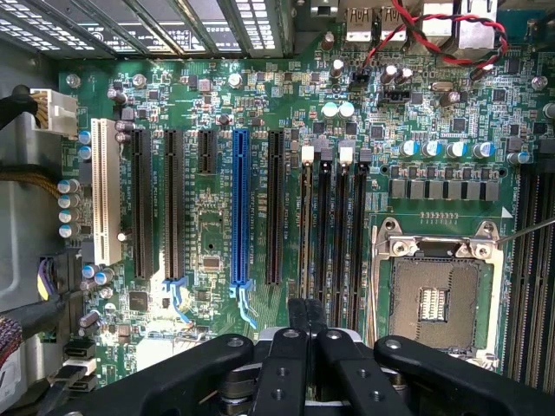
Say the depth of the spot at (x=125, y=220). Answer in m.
roughly 0.212 metres
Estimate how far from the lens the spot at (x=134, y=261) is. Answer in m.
roughly 0.204 metres
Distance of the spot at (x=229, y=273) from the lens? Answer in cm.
roughly 21.1 centimetres
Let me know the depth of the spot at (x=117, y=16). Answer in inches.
roughly 6.0 inches
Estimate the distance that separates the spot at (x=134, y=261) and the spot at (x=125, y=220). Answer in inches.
roughly 1.1 inches
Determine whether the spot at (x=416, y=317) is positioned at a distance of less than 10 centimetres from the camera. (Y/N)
N
